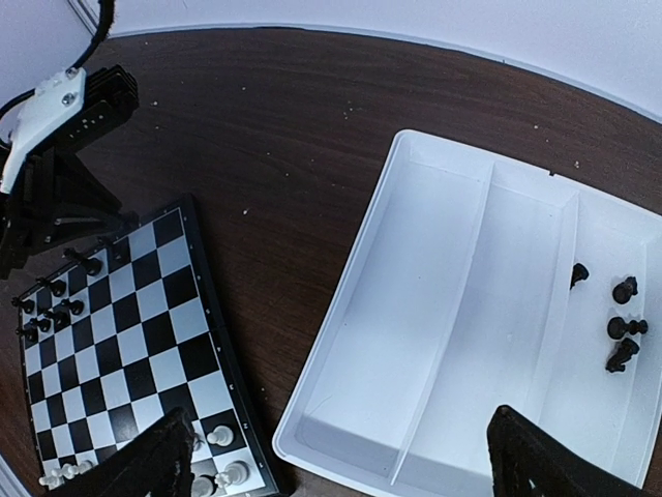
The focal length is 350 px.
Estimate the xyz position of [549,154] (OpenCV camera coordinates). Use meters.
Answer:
(0.216, -0.091, 0.302)

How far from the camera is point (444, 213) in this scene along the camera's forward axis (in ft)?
0.947

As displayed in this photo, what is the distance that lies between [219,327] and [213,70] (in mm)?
352

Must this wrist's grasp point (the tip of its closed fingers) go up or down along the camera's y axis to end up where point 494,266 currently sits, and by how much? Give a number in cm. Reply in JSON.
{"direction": "up", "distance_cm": 3.7}

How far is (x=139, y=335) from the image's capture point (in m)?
0.269

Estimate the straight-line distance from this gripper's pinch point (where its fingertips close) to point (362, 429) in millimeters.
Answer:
162

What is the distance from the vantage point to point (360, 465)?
0.220 m

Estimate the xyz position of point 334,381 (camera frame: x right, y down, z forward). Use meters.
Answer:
(-0.001, 0.102, 0.249)

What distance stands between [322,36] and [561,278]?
40.5 cm

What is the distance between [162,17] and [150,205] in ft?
1.458

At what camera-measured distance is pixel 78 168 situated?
0.632 feet

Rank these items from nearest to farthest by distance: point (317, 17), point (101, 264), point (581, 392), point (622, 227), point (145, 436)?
point (145, 436) → point (581, 392) → point (622, 227) → point (101, 264) → point (317, 17)

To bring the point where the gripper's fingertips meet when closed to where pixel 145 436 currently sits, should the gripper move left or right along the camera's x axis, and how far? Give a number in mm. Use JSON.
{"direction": "left", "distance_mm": 50}

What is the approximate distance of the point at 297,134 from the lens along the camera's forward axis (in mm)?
350

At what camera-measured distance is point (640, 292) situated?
0.231 m

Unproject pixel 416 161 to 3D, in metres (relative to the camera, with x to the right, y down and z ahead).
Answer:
(0.073, -0.077, 0.309)

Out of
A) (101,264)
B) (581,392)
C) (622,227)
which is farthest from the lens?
(101,264)

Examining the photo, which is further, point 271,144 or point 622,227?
point 271,144

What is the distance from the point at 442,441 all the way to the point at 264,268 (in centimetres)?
19.9

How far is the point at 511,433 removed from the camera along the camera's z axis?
0.078 m

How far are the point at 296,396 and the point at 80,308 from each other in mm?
246

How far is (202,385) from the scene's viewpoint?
0.807 ft

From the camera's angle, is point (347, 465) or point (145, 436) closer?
point (145, 436)

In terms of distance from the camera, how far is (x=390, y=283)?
0.895 feet

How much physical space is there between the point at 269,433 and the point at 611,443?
27.9 cm

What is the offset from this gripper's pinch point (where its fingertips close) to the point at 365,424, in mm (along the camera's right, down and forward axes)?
(20, 75, 141)

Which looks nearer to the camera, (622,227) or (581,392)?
(581,392)
